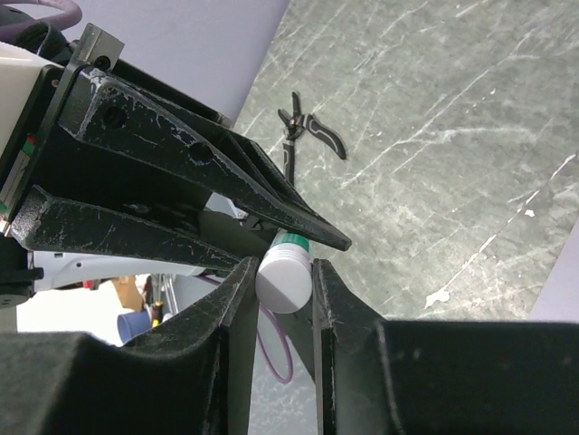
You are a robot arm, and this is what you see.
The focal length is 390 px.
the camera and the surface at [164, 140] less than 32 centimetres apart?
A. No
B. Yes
B. Yes
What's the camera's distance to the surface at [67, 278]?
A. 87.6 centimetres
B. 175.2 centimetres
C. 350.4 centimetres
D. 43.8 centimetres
D. 43.8 centimetres
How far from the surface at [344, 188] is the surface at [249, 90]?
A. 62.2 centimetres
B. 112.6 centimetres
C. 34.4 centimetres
C. 34.4 centimetres
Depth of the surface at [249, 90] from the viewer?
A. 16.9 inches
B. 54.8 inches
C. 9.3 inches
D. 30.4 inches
D. 30.4 inches
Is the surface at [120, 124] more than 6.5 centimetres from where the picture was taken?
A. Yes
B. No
A. Yes
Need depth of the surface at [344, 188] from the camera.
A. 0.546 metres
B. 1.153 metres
A. 0.546 metres
